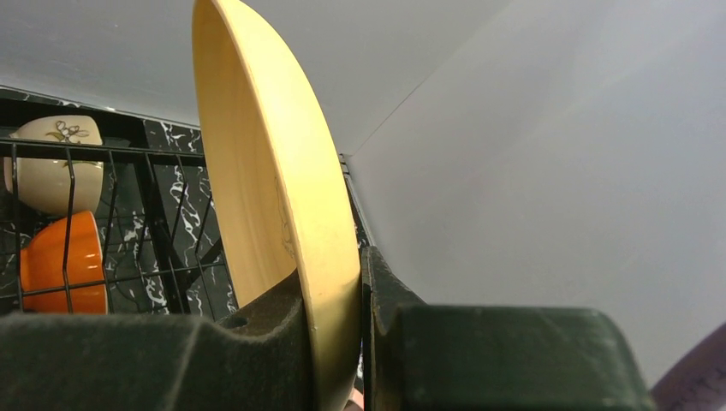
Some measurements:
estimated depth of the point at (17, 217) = 0.34m.
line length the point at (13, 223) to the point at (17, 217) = 0.09m.
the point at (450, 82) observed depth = 0.75m.
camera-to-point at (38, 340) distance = 0.03m.
